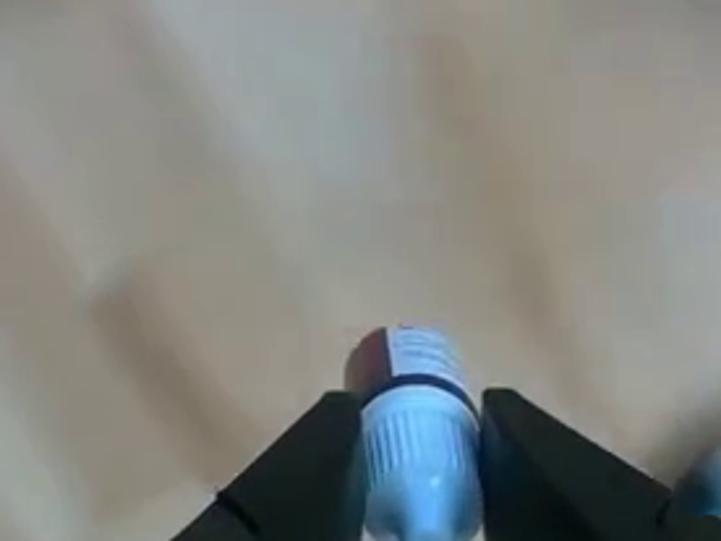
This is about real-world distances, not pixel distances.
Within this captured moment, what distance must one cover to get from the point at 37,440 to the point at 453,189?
107mm

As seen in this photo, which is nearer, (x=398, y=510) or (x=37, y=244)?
(x=398, y=510)

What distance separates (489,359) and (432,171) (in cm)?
4.0

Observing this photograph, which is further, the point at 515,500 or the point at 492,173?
the point at 492,173

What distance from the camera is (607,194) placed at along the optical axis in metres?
0.168

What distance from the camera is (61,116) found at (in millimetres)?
174

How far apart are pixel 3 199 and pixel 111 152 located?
26 millimetres

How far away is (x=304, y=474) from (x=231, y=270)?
0.102 m

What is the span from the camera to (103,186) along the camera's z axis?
0.176m

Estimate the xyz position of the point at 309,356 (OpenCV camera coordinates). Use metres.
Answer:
(-0.011, 0.018, 0.179)

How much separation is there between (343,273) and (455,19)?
0.054 meters

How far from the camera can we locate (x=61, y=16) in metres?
0.171

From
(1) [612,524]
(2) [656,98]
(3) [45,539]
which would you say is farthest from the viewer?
(3) [45,539]

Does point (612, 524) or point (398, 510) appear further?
point (398, 510)

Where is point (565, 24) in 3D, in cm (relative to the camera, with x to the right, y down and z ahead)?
(3.9, -4.7, 16.3)

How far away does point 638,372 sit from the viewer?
0.173 meters

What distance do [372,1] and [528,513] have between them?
11.3cm

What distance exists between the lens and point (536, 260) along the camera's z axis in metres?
0.171

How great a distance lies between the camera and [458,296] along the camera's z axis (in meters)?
0.174

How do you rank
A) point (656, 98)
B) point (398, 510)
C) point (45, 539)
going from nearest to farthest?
point (398, 510) → point (656, 98) → point (45, 539)

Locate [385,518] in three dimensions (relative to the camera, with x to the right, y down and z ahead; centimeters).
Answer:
(0.3, 2.8, 9.4)

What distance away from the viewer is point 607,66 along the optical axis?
163 mm

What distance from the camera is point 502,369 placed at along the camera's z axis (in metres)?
0.175
